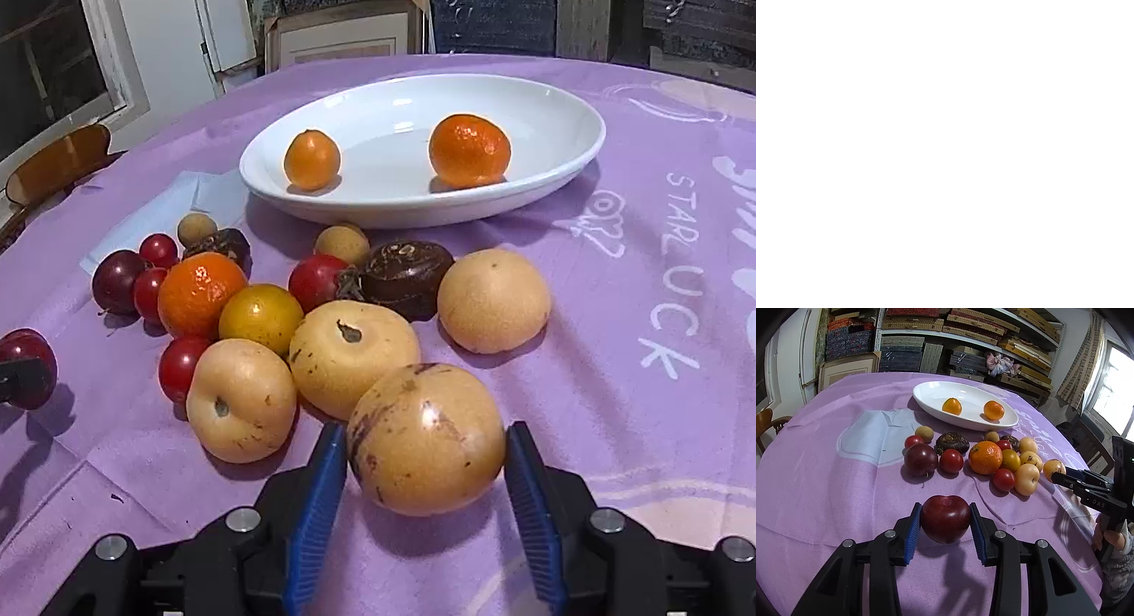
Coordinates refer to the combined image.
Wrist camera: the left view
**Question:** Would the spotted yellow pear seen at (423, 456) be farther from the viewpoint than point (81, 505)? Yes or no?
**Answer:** no

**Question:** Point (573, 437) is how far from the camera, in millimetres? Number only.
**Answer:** 144

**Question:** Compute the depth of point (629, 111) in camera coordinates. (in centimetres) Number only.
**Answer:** 35.9

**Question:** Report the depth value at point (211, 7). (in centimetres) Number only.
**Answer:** 129.0

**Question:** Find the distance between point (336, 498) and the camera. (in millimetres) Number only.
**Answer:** 104

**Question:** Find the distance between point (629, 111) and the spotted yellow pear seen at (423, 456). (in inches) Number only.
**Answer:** 16.1

